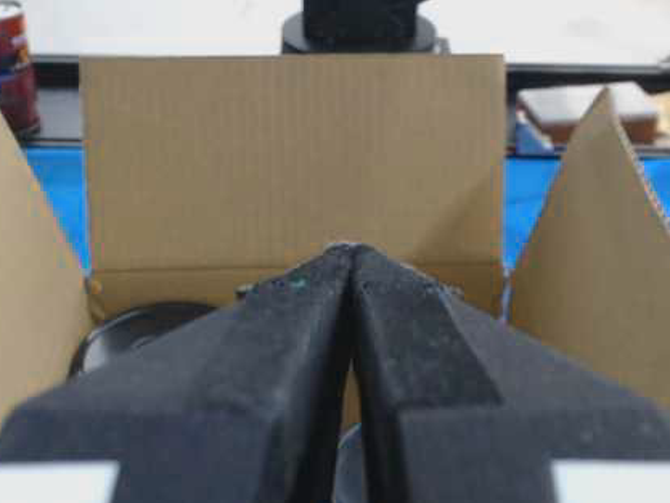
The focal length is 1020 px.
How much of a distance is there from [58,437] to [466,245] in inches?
15.47

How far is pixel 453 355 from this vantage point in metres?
0.095

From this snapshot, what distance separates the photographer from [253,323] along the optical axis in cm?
10.6

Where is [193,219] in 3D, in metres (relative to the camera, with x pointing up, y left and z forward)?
(0.014, 0.062, 0.452)

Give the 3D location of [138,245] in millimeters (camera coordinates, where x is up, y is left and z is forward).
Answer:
(3, 87, 456)

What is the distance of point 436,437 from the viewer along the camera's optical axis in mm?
74

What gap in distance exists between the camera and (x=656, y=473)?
70 mm

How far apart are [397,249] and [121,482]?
391mm

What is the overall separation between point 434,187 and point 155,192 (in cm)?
12.2

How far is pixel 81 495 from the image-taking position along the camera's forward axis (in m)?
0.068

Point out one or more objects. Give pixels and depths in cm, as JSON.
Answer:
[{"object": "red can", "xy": [2, 57], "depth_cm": 70.1}]

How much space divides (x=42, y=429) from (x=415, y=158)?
37.7 cm

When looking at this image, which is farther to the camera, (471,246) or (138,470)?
(471,246)

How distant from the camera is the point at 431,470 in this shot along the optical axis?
0.233 ft

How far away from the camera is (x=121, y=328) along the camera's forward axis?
445mm

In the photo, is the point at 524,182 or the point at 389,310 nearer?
the point at 389,310

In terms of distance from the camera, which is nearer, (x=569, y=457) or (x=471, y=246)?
(x=569, y=457)

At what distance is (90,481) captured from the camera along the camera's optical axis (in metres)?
0.070
